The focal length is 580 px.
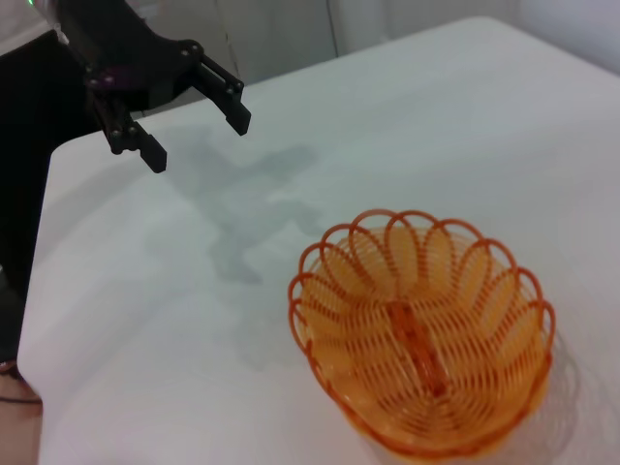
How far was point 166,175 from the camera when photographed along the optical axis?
0.620m

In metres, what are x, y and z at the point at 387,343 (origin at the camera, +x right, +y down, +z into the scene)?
(0.043, 0.067, 0.362)

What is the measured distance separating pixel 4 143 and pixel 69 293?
67.3 centimetres

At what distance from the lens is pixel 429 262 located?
39.3 cm

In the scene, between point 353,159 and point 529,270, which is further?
point 353,159

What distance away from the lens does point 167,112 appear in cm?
74.4

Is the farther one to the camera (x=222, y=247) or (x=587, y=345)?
(x=222, y=247)

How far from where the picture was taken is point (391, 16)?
1.435m

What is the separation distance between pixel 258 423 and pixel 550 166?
1.105 feet

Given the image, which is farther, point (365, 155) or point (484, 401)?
point (365, 155)

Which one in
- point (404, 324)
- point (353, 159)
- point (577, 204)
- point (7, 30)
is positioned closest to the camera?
point (404, 324)

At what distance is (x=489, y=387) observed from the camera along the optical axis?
1.073 ft

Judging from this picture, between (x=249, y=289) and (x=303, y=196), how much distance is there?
0.410 ft

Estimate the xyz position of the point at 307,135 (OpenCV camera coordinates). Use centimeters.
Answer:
(-1.0, -10.8, 63.6)

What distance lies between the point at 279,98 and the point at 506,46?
28.5 centimetres

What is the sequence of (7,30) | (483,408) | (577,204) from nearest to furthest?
1. (483,408)
2. (577,204)
3. (7,30)

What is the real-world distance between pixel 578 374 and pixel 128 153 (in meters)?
0.521

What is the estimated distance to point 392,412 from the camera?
1.071 feet

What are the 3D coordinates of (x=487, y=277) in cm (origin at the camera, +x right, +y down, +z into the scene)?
(10.6, 2.7, 36.3)

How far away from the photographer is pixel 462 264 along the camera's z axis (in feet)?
1.246

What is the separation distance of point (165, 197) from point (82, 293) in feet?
0.444

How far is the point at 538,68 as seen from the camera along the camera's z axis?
0.667 metres

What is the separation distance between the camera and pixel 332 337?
36.4 cm
